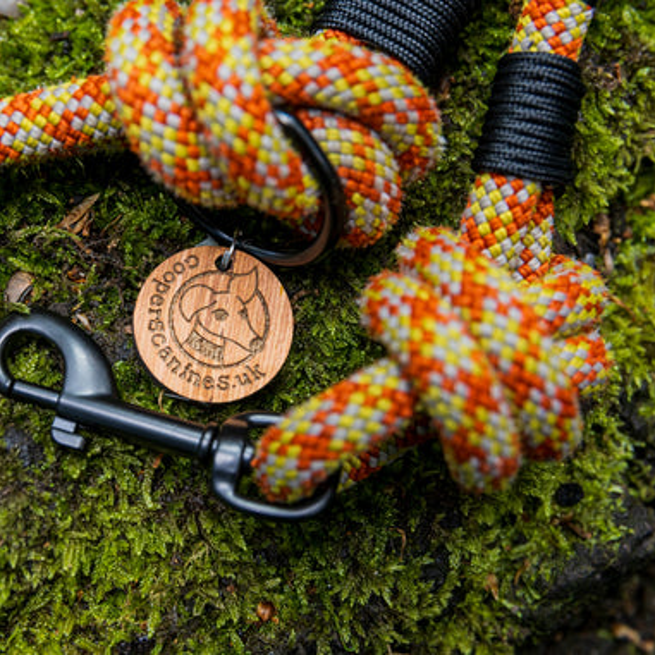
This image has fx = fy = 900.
how wide the rope knot located at (454,370) is?
4.3 cm
Judging by the image, how wide do you think the black rope section located at (532,119) is?
1.7 cm
Measure the rope knot located at (454,370) for me, longest side.
6.5 cm
Which has the lower depth value, the rope knot located at (454,370) or the black rope section located at (532,119)?
the rope knot
Estimate the camera's range to the wooden dog tag located at (214,325).
17.6 cm
